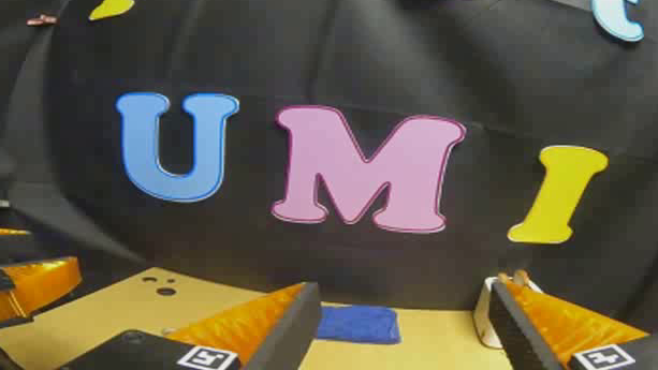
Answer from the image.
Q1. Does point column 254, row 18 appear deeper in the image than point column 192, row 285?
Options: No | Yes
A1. No

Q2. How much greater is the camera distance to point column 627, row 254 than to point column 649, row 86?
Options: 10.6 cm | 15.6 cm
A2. 10.6 cm

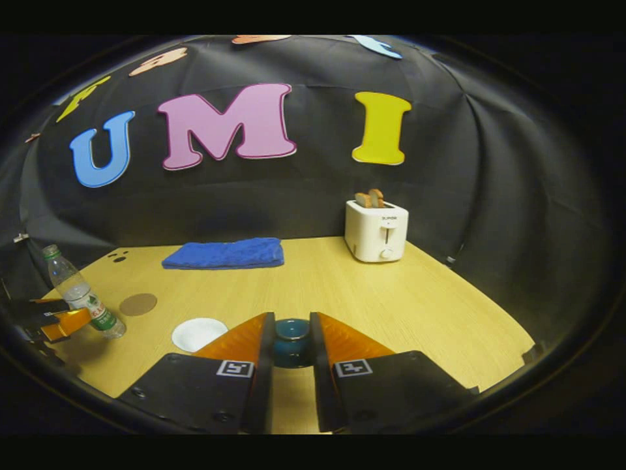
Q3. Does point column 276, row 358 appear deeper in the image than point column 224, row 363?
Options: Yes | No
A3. Yes

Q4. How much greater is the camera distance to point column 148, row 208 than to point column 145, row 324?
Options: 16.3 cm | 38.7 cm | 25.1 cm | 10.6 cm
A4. 25.1 cm

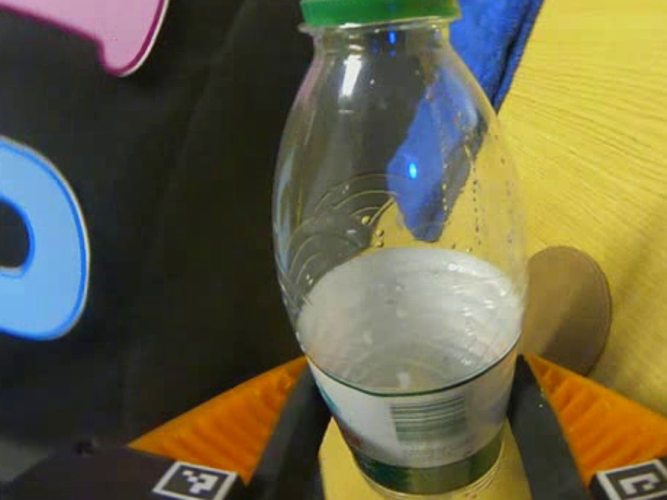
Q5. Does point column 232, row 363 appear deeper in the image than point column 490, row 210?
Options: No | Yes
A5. Yes

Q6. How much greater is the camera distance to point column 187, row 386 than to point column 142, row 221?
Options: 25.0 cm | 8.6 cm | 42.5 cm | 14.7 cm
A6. 14.7 cm

